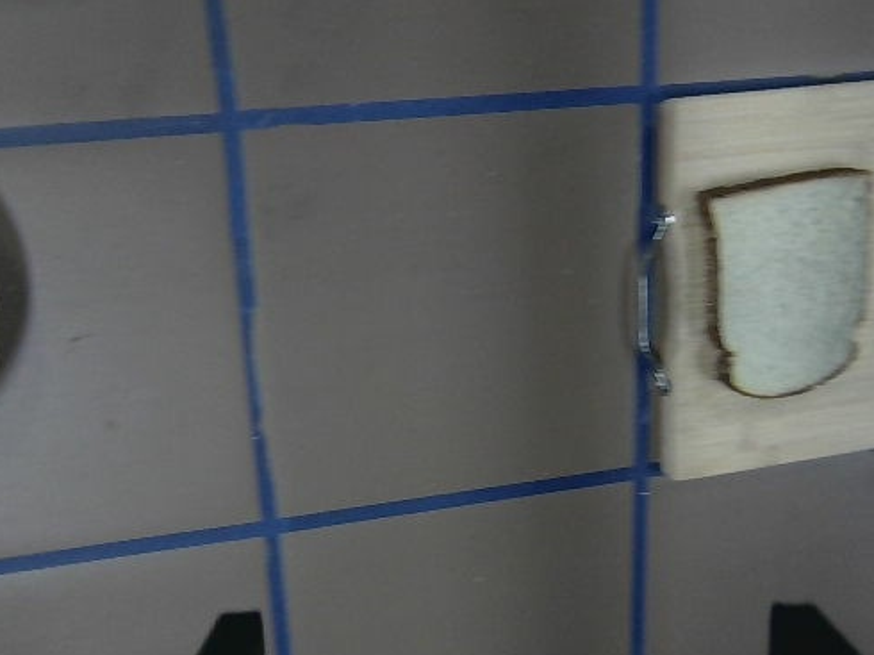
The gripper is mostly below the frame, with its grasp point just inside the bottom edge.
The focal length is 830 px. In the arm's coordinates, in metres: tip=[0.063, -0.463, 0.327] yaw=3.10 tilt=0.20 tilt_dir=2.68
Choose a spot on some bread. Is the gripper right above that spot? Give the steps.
Bread: pixel (789, 240)
Where the gripper would land: (366, 319)
Error right in the image ≈ 0.249 m
Error up in the image ≈ 0.038 m
Image right, in the arm's axes = (cos(yaw), sin(yaw)) = (cos(3.10), sin(3.10)) = (-0.999, 0.042)
Image up, in the arm's axes = (-sin(yaw), cos(yaw)) = (-0.042, -0.999)
Move = error right · image right + error up · image up = 0.249 · (-0.999, 0.042) + 0.038 · (-0.042, -0.999) = (-0.250, -0.028) m
Goal = tip + move = (0.063, -0.463) + (-0.250, -0.028) = (-0.187, -0.491) m
Length of the move = √((-0.250)² + (-0.028)²) = 0.252 m
Lined up (within 0.02 m)? 0.252 ≥ 0.02, so no
